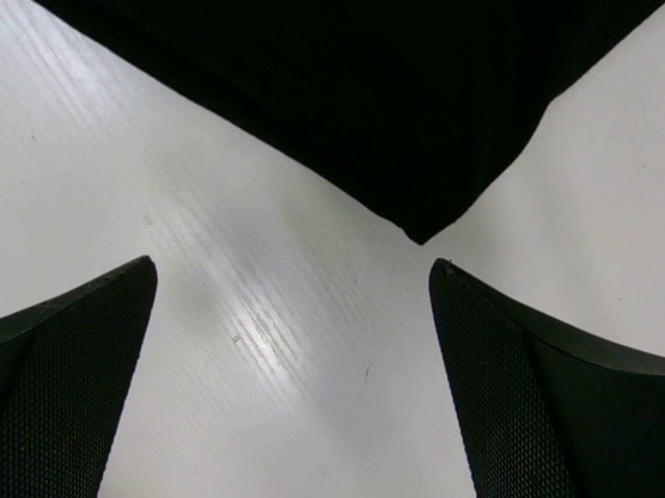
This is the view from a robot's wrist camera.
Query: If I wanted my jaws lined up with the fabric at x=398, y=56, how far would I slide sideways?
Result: right by 40 millimetres
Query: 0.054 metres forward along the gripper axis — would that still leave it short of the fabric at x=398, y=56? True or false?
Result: true
